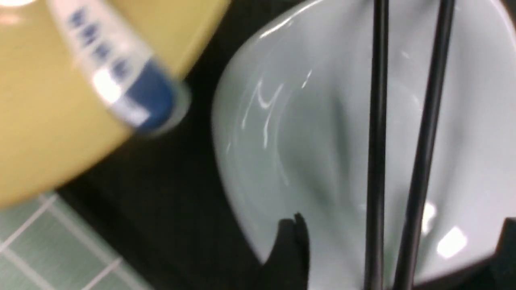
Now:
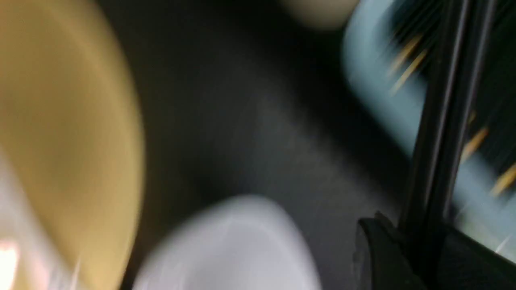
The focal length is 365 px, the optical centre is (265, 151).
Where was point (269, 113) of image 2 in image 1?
out of view
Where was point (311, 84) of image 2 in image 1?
out of view
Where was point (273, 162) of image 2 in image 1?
out of view
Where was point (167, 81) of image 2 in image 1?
out of view
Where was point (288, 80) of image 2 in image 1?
out of view
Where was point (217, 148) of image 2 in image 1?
out of view
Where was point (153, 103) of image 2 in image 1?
out of view
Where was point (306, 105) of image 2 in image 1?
out of view
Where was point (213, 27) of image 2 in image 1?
out of view
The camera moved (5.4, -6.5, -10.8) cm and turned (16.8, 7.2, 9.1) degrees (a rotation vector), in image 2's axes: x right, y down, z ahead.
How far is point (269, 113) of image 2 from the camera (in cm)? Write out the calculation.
In image 1: out of view, so can't triangulate
Depth ≈ 28.7 cm
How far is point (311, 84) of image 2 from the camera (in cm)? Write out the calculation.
In image 1: out of view, so can't triangulate
Depth ≈ 28.7 cm
